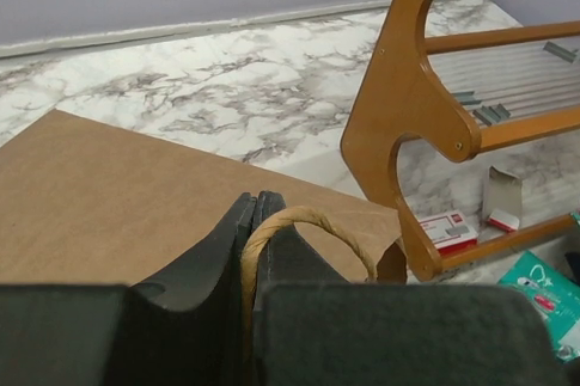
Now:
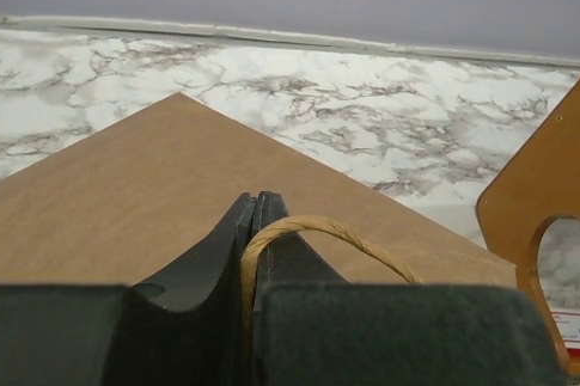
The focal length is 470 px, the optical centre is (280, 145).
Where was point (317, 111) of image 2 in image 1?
[172, 101]
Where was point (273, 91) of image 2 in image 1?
[122, 92]
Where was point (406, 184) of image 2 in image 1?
[273, 148]
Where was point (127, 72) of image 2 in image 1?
out of view
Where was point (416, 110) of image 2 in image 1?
[268, 76]
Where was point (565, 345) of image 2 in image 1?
[435, 247]
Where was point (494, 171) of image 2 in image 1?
[348, 114]
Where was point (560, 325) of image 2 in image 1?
[429, 231]
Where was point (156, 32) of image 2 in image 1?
out of view
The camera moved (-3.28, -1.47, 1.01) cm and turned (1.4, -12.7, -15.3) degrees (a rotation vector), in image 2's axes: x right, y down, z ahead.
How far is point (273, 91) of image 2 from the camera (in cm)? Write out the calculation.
In image 1: (122, 92)
Lens distortion: small
With the camera's turn undone = (122, 92) rotated by (-1.4, 12.7, 15.3) degrees = (248, 81)
Parallax in x = 248 - 273 = -25 px
Pixels from centre = 248 - 280 = -32 px
Depth = (focal length * move right - pixels from centre * move ahead) / parallax = (470 * (-3.28) - (-32) * 1.01) / (-25) = (-1541.6 - (-32.32)) / (-25) = -1509.28 / (-25) = 60.4 cm
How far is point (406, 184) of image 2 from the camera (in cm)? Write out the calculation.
In image 1: (273, 148)
Lens distortion: small
With the camera's turn undone = (273, 148) rotated by (-1.4, 12.7, 15.3) degrees = (375, 172)
Parallax in x = 375 - 406 = -31 px
Pixels from centre = 375 - 280 = 95 px
Depth = (focal length * move right - pixels from centre * move ahead) / parallax = (470 * (-3.28) - 95 * 1.01) / (-31) = (-1541.6 - 95.95) / (-31) = -1637.55 / (-31) = 52.8 cm
